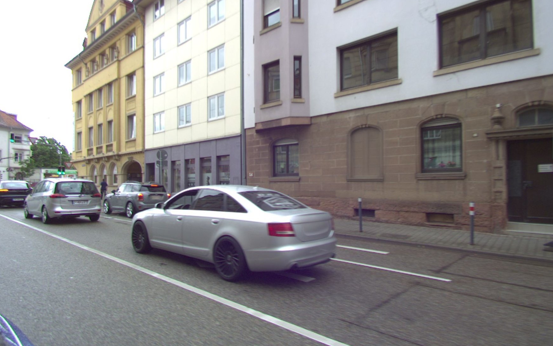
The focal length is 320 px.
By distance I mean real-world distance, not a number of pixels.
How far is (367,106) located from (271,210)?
8.45m

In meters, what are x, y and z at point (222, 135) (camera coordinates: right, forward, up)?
(-2.94, 16.95, 1.97)

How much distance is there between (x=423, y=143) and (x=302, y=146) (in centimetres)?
477

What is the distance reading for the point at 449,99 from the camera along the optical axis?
32.8ft

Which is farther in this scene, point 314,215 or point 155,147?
point 155,147

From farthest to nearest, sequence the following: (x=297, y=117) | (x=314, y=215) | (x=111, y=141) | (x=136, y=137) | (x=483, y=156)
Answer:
(x=111, y=141), (x=136, y=137), (x=297, y=117), (x=483, y=156), (x=314, y=215)

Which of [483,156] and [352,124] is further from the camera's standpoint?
[352,124]

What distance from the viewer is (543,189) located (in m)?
8.87

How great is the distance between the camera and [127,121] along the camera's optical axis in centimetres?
2496

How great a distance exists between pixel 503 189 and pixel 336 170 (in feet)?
17.3

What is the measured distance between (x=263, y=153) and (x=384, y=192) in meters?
6.03

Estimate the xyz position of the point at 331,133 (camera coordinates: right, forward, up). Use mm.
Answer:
(2167, 12705, 1518)

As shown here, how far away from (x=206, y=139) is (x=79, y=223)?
27.1 ft

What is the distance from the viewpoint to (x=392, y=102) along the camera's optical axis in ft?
36.7

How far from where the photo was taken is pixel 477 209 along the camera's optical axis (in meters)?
9.40

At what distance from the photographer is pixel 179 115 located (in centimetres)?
1999

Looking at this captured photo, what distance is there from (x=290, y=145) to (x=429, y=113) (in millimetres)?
5909

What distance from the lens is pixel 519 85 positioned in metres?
8.90

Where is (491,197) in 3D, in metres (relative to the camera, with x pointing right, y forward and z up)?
(6.13, 9.27, -0.68)

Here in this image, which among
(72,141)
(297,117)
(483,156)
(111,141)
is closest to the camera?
(483,156)

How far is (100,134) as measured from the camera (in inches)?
1125

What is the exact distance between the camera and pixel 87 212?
11.1 metres

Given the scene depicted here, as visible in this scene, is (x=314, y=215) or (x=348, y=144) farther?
(x=348, y=144)
